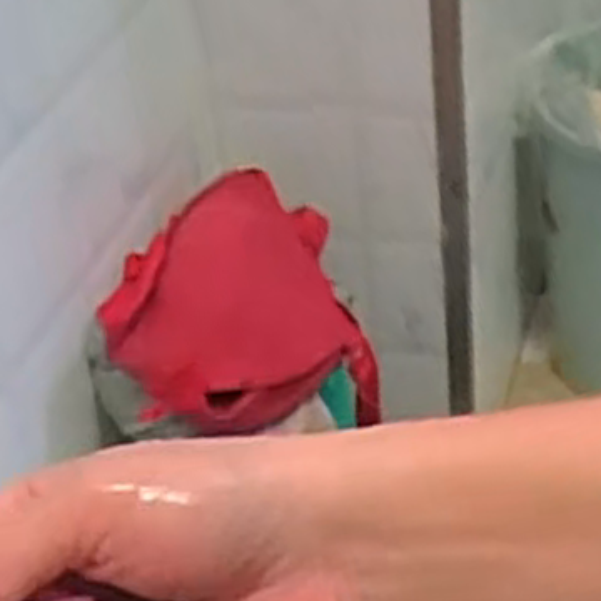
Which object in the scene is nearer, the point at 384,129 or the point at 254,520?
the point at 254,520

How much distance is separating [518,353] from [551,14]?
38.4cm

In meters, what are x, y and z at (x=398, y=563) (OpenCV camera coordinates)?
(0.025, 0.068, 0.329)

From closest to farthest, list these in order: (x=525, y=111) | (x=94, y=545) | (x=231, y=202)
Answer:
(x=94, y=545) → (x=231, y=202) → (x=525, y=111)

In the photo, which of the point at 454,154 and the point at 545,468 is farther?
the point at 454,154

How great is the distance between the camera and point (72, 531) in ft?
1.021

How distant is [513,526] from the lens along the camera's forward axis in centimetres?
32.9

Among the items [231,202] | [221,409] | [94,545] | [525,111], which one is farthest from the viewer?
[525,111]

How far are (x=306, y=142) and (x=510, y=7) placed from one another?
16.20 inches

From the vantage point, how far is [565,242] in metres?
1.100

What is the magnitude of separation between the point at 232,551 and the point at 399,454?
52mm

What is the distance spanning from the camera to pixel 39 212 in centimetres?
70.1

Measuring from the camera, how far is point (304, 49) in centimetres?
87.4

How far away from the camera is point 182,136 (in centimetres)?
88.8

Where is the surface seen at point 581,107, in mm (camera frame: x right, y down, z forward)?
(227, -155, 1049)

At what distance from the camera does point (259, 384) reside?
729 millimetres

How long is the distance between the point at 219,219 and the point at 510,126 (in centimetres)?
31.6

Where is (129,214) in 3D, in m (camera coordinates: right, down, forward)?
(-0.105, -0.052, 0.810)

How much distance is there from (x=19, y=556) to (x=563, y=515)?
13.7 cm

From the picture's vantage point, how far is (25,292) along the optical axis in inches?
27.14

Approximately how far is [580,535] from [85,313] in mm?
482

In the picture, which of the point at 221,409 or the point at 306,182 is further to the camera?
the point at 306,182

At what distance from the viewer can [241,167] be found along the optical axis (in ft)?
2.970
